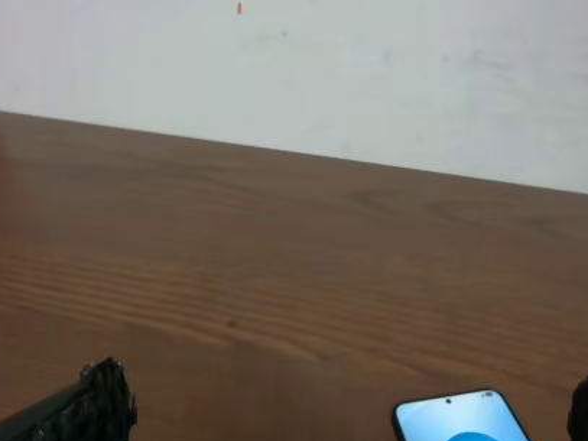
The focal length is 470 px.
State how much farther from the camera the spot at (253, 32) is than the spot at (572, 262).
Answer: 5.6 in
Let me check the distance from the spot at (460, 60) to the spot at (62, 75).
Answer: 19.9 in
Compute the depth of the spot at (344, 19) in camera coordinates.
Answer: 21.3 in
